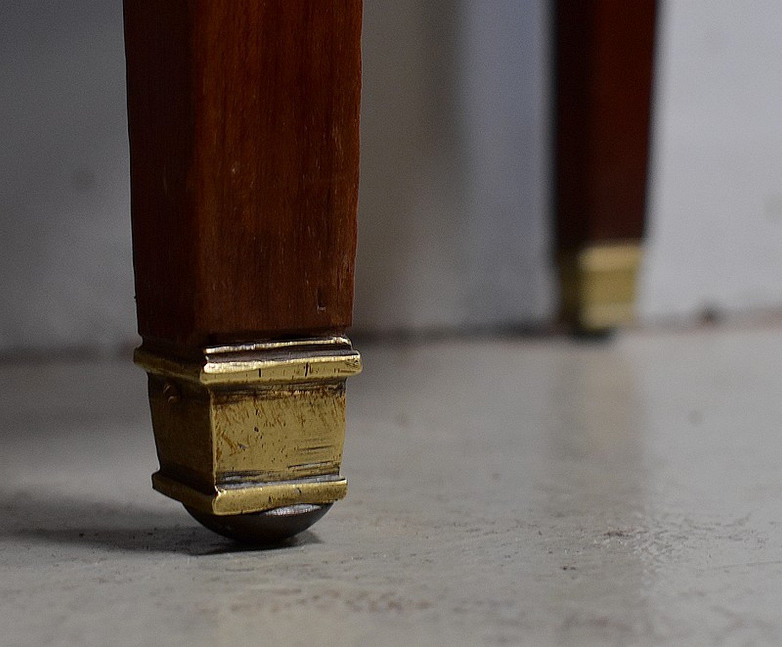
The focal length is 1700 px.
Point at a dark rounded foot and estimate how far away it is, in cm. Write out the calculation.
Position in the image: (263, 523)
Edges: (200, 523), (327, 511)
Apparent size = √((327 - 200)² + (523 - 511)²) = 128 px
Real size ≈ 2.5 cm
Distance = focal length · real size / apparent size = 1700 · 2.5 / 128 = 33.2 cm
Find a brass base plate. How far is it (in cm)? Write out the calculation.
Position in the image: (251, 424)
Edges: (156, 443), (343, 405)
Apparent size = √((343 - 156)² + (443 - 405)²) = 191 px
Real size ≈ 3.8 cm
Distance = focal length · real size / apparent size = 1700 · 3.8 / 191 = 33.8 cm
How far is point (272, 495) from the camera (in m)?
0.33
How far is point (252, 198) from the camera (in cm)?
32.7
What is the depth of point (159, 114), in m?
0.33
